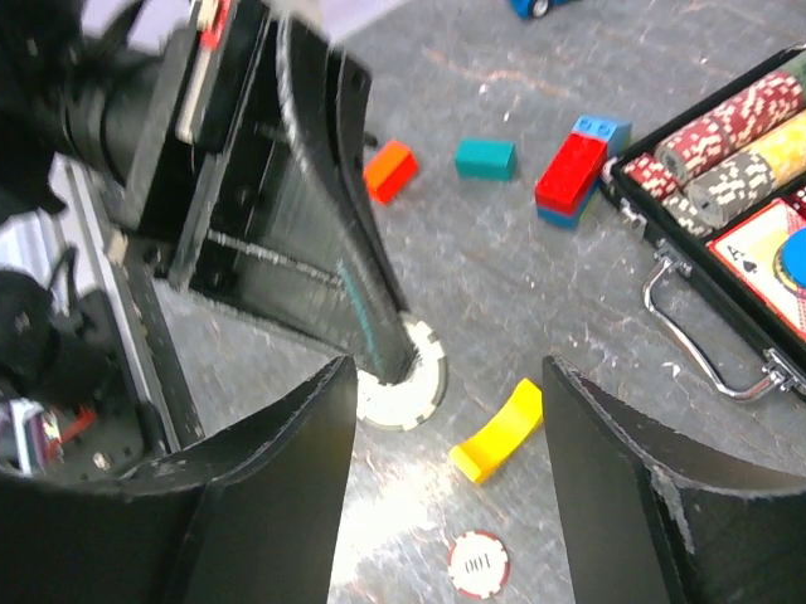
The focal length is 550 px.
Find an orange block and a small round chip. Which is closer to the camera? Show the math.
Orange block: pixel (392, 166), depth ≈ 49.6 cm
Small round chip: pixel (477, 553), depth ≈ 35.9 cm
Depths: 35.9 < 49.6
Answer: small round chip
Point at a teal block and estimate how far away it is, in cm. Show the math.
Position in the image: (485, 157)
Edges: (455, 157), (515, 162)
Size in pixels = √((515 − 455)² + (162 − 157)²) = 60 px
Actual size ≈ 5.3 cm
Depth = focal length × actual size ÷ size in pixels = 550 × 5.3 ÷ 60 = 48.6 cm
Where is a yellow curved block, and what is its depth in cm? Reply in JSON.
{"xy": [481, 453], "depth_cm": 37.3}
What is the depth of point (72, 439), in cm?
45.8
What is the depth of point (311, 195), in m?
0.18
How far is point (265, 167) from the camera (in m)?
0.19
